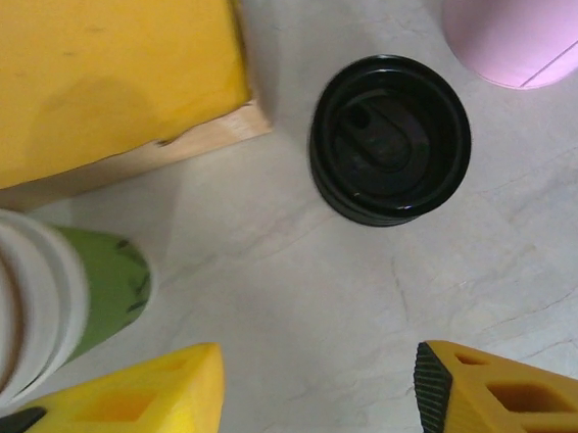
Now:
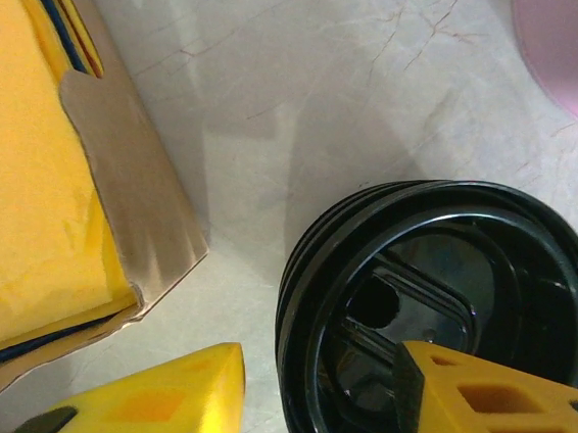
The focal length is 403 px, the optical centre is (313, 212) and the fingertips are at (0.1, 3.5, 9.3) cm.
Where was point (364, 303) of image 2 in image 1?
[353, 117]
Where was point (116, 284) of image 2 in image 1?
[240, 97]
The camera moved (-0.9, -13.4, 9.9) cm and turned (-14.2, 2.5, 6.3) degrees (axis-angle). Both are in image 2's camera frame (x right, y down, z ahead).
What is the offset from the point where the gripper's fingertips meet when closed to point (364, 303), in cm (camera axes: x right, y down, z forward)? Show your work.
Same point in image 1: (353, 117)
Lens distortion: small
Without the rotation = (353, 117) rotated by (14.2, -2.5, -6.3) degrees = (321, 0)
Disparity in y = 0 - 303 = -303 px
Pixels from centre = 0 - 212 = -212 px
Depth = (focal length * move down - pixels from centre * move ahead) / disparity = (403 * (-13.4) - (-212) * 9.9) / (-303) = (-5400.2 - (-2098.8)) / (-303) = -3301.4 / (-303) = 10.9 cm
Right of the camera = (x - centre x) * depth / focal length = (364 - 313) * 10.9 / 403 = 1.4 cm
Down from the camera = (y - centre y) * depth / focal length = (303 - 212) * 10.9 / 403 = 2.5 cm
Offset = (right, down, depth) - fingertips = (1.4, 2.5, 10.9) - (0.1, 3.5, 9.3) = (1.3, -1.0, 1.6) cm
Between the fingers? no
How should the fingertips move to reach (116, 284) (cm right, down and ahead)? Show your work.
Same point in image 1: (240, 97)
Lens distortion: small
Without the rotation = (240, 97) rotated by (14.2, -2.5, -6.3) degrees = (193, -12)
Disparity in y = -12 - 284 = -296 px
Pixels from centre = -12 - 212 = -224 px
Depth = (focal length * move down - pixels from centre * move ahead) / disparity = (403 * (-13.4) - (-224) * 9.9) / (-296) = (-5400.2 - (-2217.6)) / (-296) = -3182.6 / (-296) = 10.8 cm
Right of the camera = (x - centre x) * depth / focal length = (116 - 313) * 10.8 / 403 = -5.3 cm
Down from the camera = (y - centre y) * depth / focal length = (284 - 212) * 10.8 / 403 = 1.9 cm
Offset = (right, down, depth) - fingertips = (-5.3, 1.9, 10.8) - (0.1, 3.5, 9.3) = (-5.4, -1.6, 1.5) cm
Between the fingers? no
